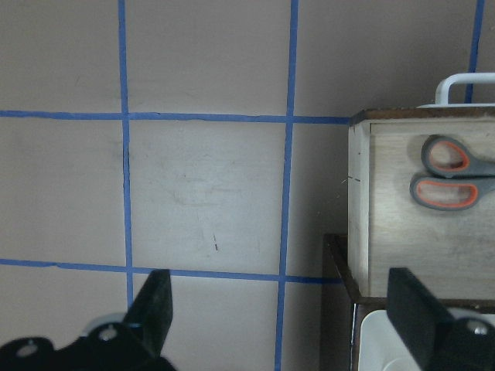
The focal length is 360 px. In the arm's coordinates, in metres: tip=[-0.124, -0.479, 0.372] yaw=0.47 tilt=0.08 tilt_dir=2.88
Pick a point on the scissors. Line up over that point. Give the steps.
Scissors: at (465, 178)
Spot straight below the gripper: (283, 171)
Error right in the picture ~ 0.194 m
Error up in the picture ~ 0.006 m
Picture right, in the arm's axes = (cos(yaw), sin(yaw)) = (cos(0.47), sin(0.47)) = (0.892, 0.453)
Picture up, in the arm's axes = (-sin(yaw), cos(yaw)) = (-0.453, 0.892)
Move = error right * picture right + error up * picture up = 0.194 * (0.892, 0.453) + 0.006 * (-0.453, 0.892) = (0.170, 0.093) m
Goal = tip + move = (-0.124, -0.479) + (0.170, 0.093) = (0.046, -0.386) m
Distance to move = sqrt(0.170**2 + 0.093**2) = 0.194 m
Lined up already (within 0.02 m)? 0.194 >= 0.02, so no
